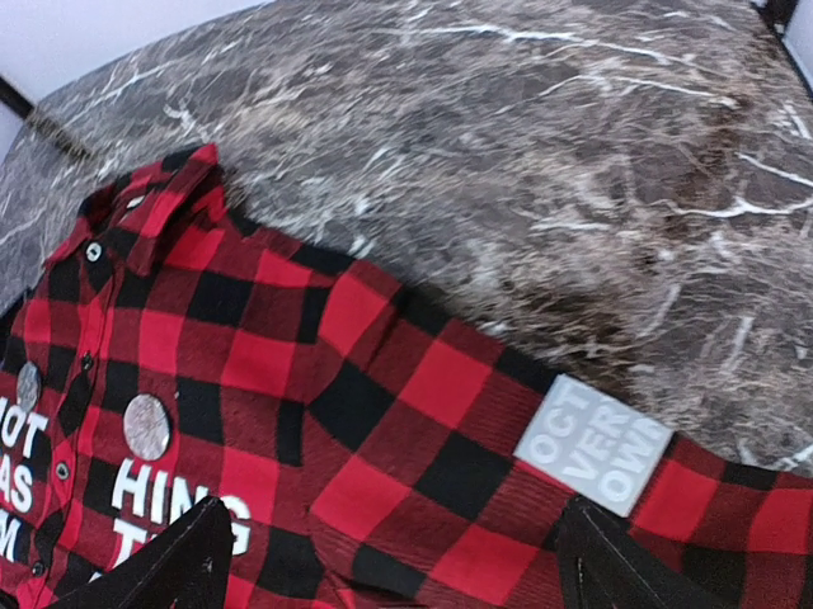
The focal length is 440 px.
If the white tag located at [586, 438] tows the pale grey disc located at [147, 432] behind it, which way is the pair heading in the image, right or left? right
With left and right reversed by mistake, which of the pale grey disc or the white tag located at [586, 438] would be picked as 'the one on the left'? the white tag
